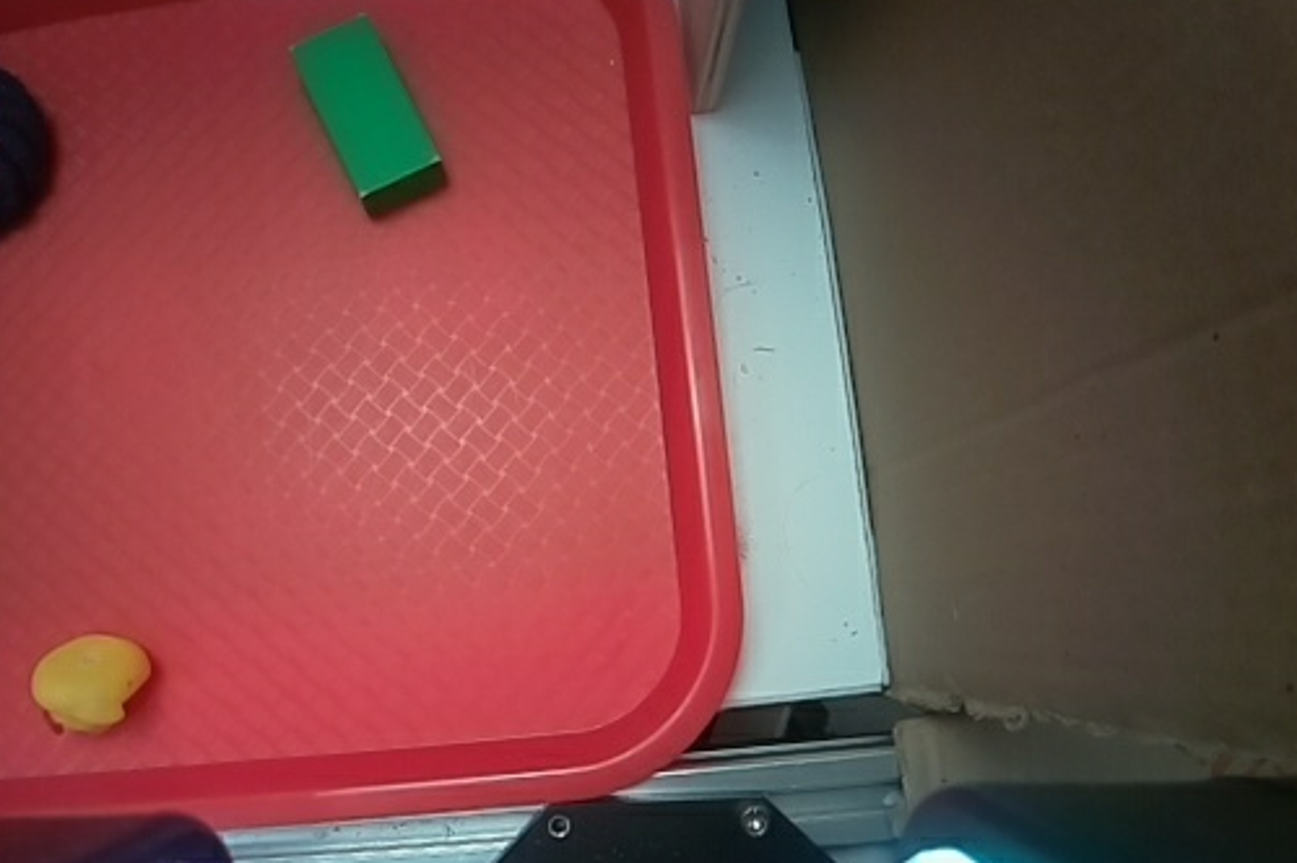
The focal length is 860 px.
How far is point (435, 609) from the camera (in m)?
0.284
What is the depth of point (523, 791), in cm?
26.8
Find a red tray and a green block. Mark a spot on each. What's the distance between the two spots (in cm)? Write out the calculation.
Red tray: pixel (705, 443), depth ≈ 26.9 cm
Green block: pixel (367, 113), depth ≈ 28.4 cm
Difference across the image ≈ 15.9 cm
Depth difference = 28.4 − 26.9 = 1.5 cm
Straight-line distance = √(difference across the image² + depth difference²) = √(15.9² + 1.5²) = 16.0 cm
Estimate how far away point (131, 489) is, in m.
0.287
